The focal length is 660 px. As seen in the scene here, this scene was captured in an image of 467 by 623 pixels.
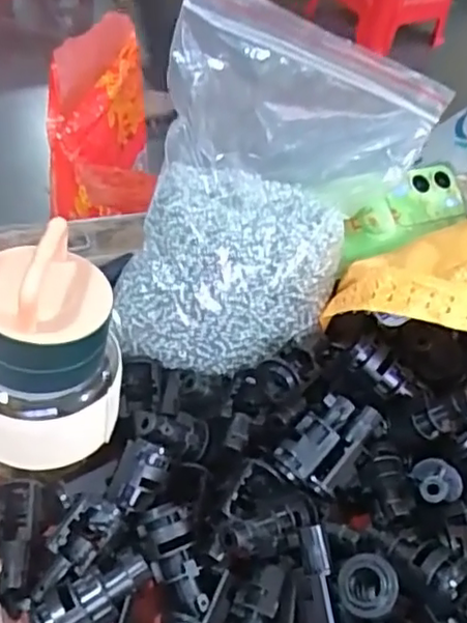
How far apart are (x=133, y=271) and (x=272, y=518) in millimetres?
159

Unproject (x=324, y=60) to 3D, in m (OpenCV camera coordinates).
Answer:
(0.049, -0.134, 0.368)

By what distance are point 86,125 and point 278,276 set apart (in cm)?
43.0

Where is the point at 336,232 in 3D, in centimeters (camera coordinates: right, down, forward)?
(5.8, -4.4, 37.9)

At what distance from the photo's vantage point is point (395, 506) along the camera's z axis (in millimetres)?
328

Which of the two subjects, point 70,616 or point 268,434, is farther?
point 268,434

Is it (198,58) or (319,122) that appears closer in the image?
(198,58)

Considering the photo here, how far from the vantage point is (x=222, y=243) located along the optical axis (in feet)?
1.166

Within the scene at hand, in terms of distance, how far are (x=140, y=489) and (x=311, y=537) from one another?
87 millimetres

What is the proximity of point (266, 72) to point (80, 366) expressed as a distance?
0.620 feet

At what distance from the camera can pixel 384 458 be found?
0.347 metres

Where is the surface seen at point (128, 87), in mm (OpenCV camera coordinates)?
(-118, -249, 765)

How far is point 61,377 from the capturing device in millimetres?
292

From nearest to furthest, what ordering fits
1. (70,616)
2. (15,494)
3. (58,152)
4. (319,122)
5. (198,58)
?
(70,616)
(15,494)
(198,58)
(319,122)
(58,152)

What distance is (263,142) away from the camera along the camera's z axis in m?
0.393

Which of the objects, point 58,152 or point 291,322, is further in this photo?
point 58,152

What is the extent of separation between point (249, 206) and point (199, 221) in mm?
30

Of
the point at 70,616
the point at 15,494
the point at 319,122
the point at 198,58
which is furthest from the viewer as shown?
the point at 319,122

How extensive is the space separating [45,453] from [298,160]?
0.217 meters

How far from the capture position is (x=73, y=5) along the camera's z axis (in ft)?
8.153

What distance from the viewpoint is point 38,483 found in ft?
1.052

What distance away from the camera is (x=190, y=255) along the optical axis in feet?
1.171

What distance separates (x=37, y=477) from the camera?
325 mm
